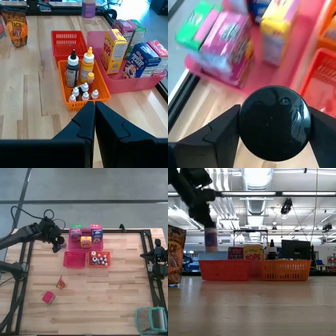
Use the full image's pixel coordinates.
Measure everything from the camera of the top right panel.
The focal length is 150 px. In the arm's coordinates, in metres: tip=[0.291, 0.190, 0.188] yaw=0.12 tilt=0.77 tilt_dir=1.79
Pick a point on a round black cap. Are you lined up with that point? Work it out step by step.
Round black cap: pixel (274, 122)
Where the gripper would land, going straight down: (273, 111)
Offset right in the picture: about 0.001 m
Offset up in the picture: about -0.010 m
Picture right, in the arm's axes = (cos(yaw), sin(yaw)) = (cos(0.12), sin(0.12)) = (0.993, 0.120)
Picture up, in the arm's axes = (-sin(yaw), cos(yaw)) = (-0.120, 0.993)
Move = offset right * picture right + offset up * picture up = 0.001 * (0.993, 0.120) + (-0.010) * (-0.120, 0.993) = (0.002, -0.010) m
New position = tip + move = (0.291, 0.190) + (0.002, -0.010) = (0.293, 0.180) m
Length of the move = sqrt(0.002^2 + (-0.010)^2) = 0.010 m
Lined up (within 0.02 m)? 0.010 < 0.02, so yes
